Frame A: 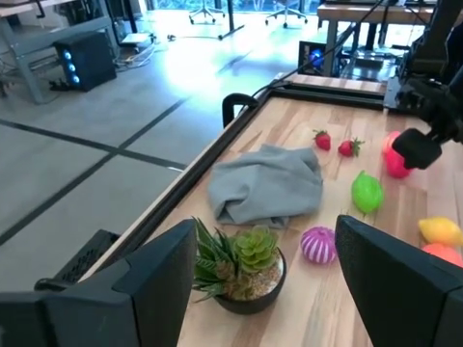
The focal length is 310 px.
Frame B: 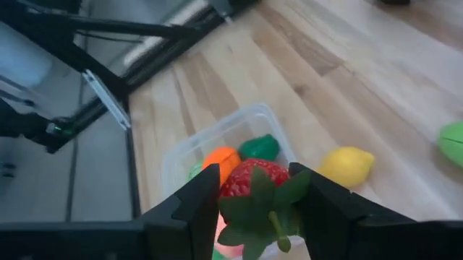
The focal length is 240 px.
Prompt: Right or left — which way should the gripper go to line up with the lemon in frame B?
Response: right

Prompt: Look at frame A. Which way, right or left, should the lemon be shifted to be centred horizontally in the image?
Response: left

